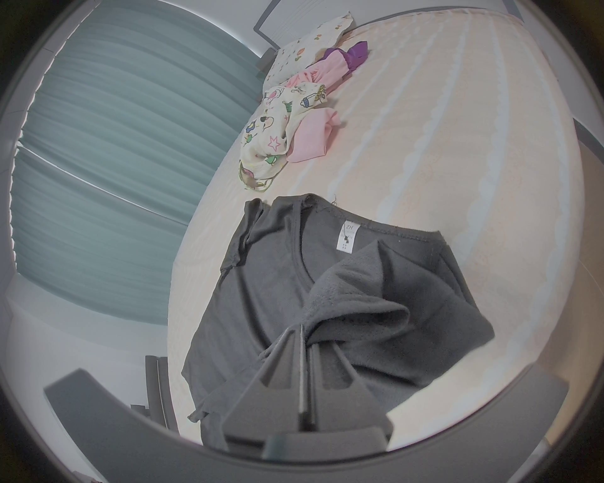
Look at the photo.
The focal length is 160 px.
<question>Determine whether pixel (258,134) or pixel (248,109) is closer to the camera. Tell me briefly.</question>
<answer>Pixel (258,134), I think.</answer>
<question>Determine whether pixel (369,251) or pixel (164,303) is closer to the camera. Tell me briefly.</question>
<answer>Pixel (369,251), I think.</answer>
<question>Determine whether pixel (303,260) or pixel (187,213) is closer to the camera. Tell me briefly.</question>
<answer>Pixel (303,260), I think.</answer>
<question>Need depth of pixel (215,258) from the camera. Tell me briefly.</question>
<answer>Looks like 409 millimetres.</answer>
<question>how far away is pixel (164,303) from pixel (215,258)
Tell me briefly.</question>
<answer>2146 millimetres</answer>
